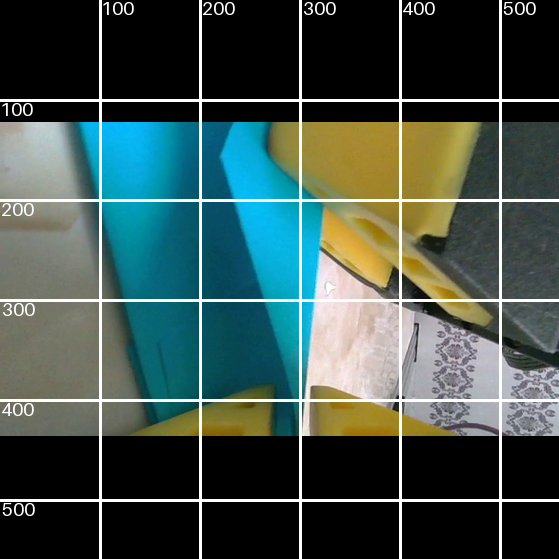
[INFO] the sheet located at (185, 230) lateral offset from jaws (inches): 1 to the left
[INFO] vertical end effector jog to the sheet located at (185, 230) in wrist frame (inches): 2 up
